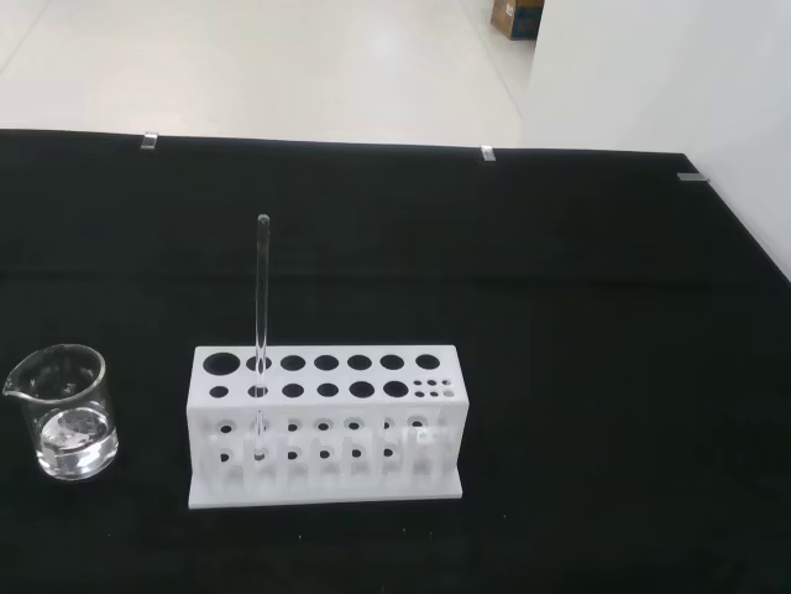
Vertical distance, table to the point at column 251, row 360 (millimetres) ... 87
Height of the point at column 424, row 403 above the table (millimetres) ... 86
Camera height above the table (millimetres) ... 542
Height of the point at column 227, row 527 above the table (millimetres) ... 0
